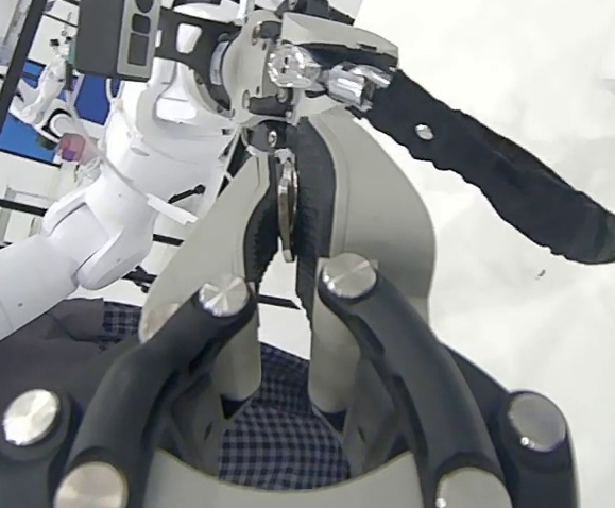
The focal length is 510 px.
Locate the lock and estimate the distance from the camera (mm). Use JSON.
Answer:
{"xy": [349, 85], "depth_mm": 217}

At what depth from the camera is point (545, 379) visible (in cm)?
48.7

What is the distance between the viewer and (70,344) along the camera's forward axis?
818mm

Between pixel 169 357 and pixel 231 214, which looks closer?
pixel 169 357

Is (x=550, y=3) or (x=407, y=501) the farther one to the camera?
(x=550, y=3)

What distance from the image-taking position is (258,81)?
28.6cm

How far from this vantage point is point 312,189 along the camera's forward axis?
0.110 meters

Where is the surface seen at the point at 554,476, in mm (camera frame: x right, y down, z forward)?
(32, 29, 72)

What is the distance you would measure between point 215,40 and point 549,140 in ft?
1.193

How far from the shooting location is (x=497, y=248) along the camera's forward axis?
0.547 meters

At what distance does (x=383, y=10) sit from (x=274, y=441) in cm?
76.1

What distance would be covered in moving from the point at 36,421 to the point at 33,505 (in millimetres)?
11

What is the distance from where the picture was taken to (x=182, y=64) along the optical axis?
1.091ft

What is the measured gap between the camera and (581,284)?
1.544 ft

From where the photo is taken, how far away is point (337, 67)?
219 mm

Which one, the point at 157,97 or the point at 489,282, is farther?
the point at 489,282

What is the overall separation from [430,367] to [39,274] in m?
0.556

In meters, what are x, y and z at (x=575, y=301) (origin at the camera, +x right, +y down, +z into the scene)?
(0.240, 0.044, 0.474)

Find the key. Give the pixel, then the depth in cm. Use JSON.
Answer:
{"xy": [284, 193], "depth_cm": 11.5}
